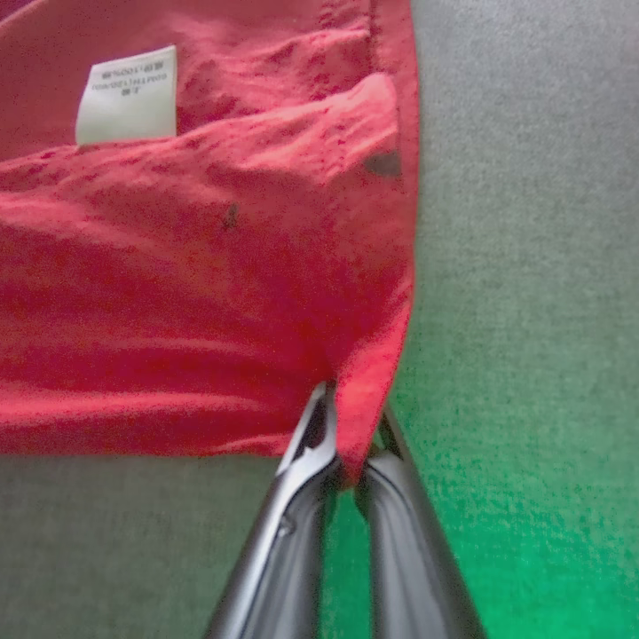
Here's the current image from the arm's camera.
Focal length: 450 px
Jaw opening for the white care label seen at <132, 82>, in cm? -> 2.8 cm.
